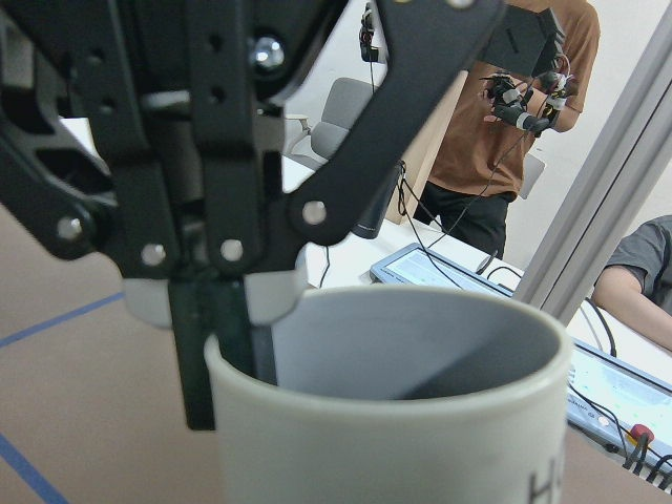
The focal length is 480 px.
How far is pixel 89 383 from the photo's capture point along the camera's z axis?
1.430 feet

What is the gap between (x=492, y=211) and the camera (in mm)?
1507

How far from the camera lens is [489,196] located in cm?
152.0

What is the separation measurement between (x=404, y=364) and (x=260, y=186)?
0.080m

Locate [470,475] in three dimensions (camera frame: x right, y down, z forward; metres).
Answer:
(0.023, 0.039, 0.083)

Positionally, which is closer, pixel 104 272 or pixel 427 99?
pixel 427 99

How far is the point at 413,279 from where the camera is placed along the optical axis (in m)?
0.947

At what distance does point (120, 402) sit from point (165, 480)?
8.9 centimetres

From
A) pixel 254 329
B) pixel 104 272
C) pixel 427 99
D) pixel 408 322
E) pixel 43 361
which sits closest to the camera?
pixel 427 99

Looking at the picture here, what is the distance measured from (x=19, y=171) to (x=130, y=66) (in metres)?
0.037

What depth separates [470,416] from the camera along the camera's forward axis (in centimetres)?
8.2

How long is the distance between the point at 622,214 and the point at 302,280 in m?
0.434

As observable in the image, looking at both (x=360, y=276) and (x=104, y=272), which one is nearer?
(x=104, y=272)

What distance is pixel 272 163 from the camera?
10.9 centimetres

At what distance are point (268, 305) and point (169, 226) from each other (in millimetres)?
28

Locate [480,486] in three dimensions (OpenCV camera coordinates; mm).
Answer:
(25, 41, 84)

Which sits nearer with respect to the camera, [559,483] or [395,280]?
[559,483]

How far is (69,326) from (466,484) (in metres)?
0.502

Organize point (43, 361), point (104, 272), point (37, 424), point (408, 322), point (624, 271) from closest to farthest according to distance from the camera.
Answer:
point (408, 322) < point (37, 424) < point (43, 361) < point (104, 272) < point (624, 271)

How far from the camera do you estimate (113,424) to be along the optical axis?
0.407 m

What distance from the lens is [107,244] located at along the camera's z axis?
0.113 meters

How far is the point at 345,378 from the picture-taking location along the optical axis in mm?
152

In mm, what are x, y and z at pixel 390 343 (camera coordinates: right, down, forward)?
(17, 29, 151)
